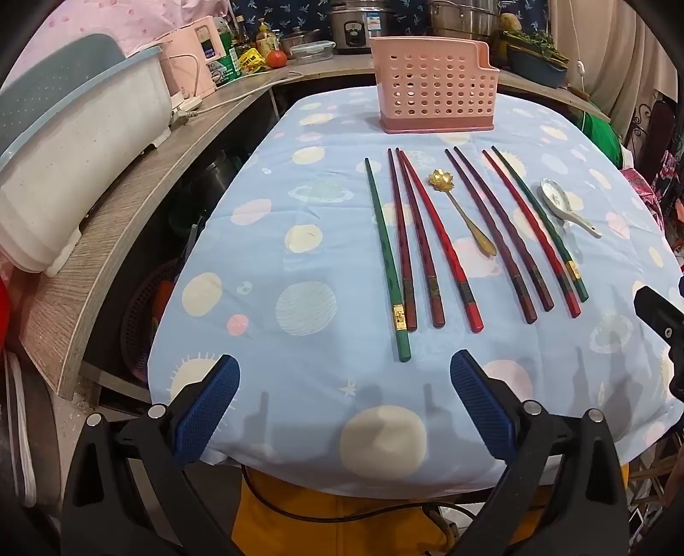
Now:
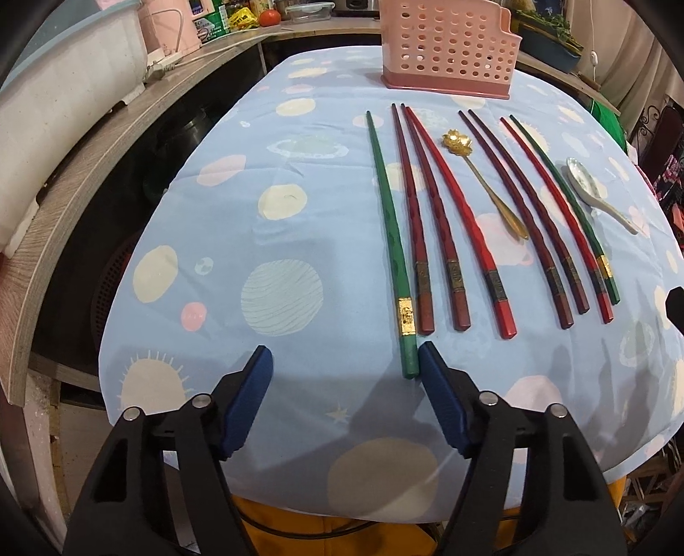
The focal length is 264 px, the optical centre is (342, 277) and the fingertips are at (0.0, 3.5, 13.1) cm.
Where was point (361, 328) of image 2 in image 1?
[365, 327]
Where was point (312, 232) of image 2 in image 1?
[327, 261]
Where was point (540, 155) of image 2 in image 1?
[516, 180]
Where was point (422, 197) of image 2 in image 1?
[410, 230]
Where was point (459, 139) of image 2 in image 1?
[442, 177]
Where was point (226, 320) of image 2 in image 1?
[264, 326]
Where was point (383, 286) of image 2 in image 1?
[382, 297]
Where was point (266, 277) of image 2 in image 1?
[294, 294]
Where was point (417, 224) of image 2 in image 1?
[405, 251]
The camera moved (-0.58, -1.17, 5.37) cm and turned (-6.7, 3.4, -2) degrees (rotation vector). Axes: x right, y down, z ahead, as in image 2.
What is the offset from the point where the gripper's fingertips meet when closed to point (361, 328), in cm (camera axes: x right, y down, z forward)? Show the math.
Same point in image 1: (365, 327)
Lens distortion: small
Without the rotation = (365, 327) rotated by (6.7, -3.4, 2) degrees = (348, 296)
Disparity in y = 296 - 328 = -32 px
Pixels from centre = 296 - 277 = 19 px
Depth = (focal length · move down - pixels from centre · move ahead) / disparity = (264 · (-1.17) - 19 · 5.37) / (-32) = (-308.88 - 102.03) / (-32) = -410.91 / (-32) = 12.8 cm
Right of the camera = (x - centre x) · depth / focal length = (361 - 342) · 12.8 / 264 = 0.9 cm
Down from the camera = (y - centre y) · depth / focal length = (328 - 277) · 12.8 / 264 = 2.5 cm
From the fingertips = (right, down, depth) - fingertips = (0.9, 2.5, 12.8) - (0.0, 3.5, 13.1) = (0.9, -1.0, -0.3) cm
Between the fingers? maybe
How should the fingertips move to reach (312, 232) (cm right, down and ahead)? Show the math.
Same point in image 1: (327, 261)
Lens distortion: small
Without the rotation = (327, 261) rotated by (6.7, -3.4, 2) degrees = (312, 229)
Disparity in y = 229 - 232 = -3 px, too small to triangulate
Estimated depth ≈ 16.0 cm
Right of the camera = (x - centre x) · depth / focal length = (312 - 342) · 16.0 / 264 = -1.8 cm
Down from the camera = (y - centre y) · depth / focal length = (232 - 277) · 16.0 / 264 = -2.7 cm
From the fingertips = (right, down, depth) - fingertips = (-1.8, -2.7, 16.0) - (0.0, 3.5, 13.1) = (-1.8, -6.2, 2.9) cm
Between the fingers? no
